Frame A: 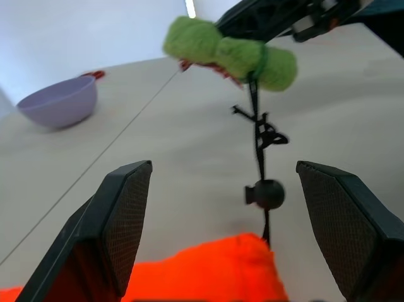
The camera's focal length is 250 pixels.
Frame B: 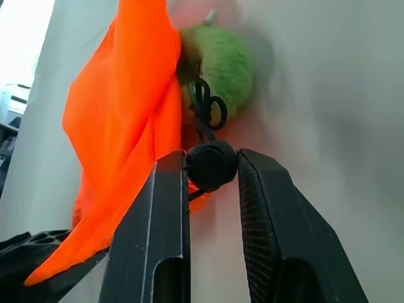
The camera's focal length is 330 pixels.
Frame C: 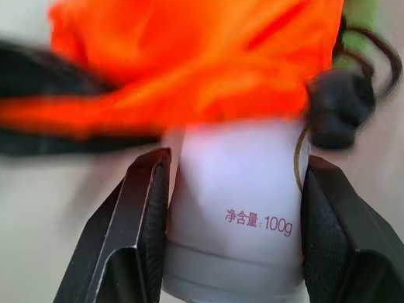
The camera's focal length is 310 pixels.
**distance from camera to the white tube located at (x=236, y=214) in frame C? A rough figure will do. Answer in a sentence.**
Its depth is about 75 mm.

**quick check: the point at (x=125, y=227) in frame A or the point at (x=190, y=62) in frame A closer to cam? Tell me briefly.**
the point at (x=125, y=227) in frame A

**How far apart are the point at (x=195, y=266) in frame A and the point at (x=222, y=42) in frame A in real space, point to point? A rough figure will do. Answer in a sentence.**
I get 137 mm.

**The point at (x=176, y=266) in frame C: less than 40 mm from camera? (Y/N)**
N

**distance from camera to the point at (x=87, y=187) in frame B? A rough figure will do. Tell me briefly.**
Estimated at 225 mm.

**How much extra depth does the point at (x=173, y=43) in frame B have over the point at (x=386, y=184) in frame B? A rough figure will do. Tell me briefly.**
Around 46 mm deeper.

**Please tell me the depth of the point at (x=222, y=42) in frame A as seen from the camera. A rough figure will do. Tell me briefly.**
138 mm.

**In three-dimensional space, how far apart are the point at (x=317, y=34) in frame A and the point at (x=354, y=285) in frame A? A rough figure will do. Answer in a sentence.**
I'd say 163 mm.

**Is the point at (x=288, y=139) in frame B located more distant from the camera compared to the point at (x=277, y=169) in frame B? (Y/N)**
Y

